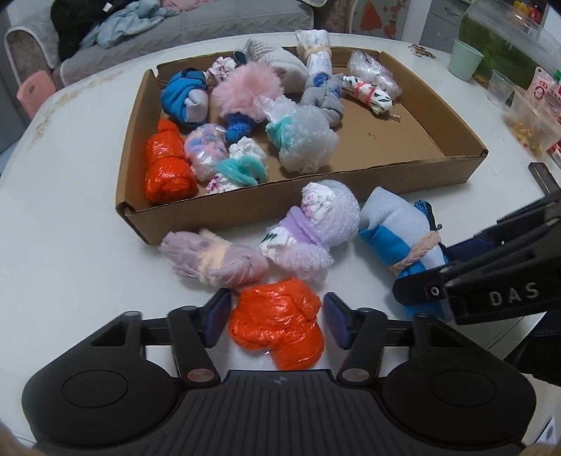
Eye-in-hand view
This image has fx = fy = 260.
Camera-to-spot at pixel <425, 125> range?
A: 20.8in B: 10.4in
B
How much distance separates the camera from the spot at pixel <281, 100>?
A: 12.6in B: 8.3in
B
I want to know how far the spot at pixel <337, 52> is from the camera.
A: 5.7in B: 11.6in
B
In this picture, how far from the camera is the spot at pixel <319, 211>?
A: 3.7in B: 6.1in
B
